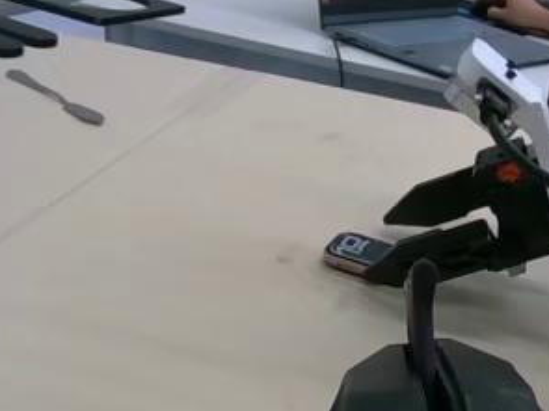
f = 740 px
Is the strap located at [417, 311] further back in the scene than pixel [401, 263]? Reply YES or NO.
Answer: NO
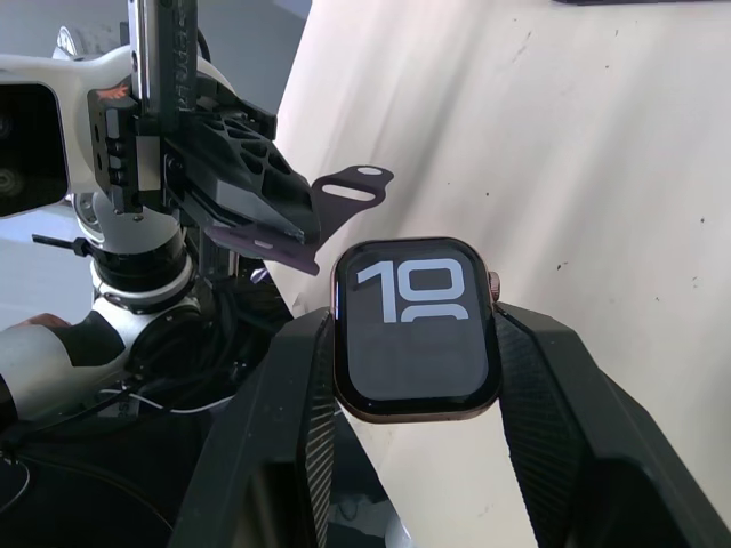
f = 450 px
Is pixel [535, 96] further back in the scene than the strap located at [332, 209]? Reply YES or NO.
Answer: YES
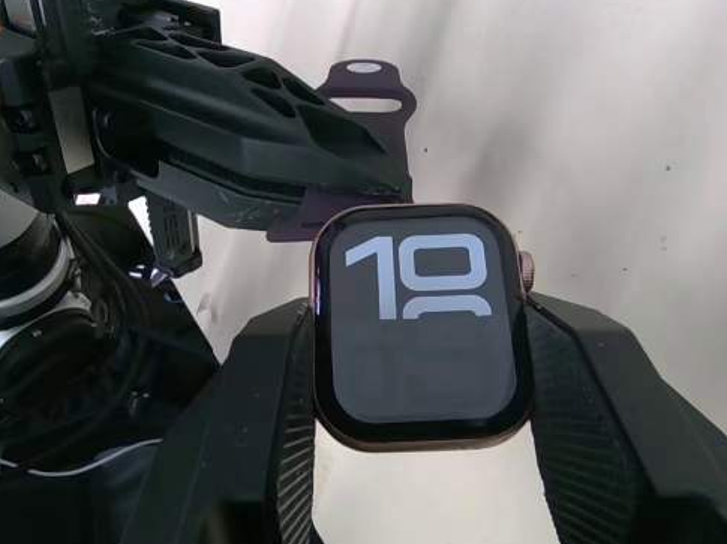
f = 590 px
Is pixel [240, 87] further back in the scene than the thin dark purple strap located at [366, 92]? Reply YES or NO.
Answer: NO
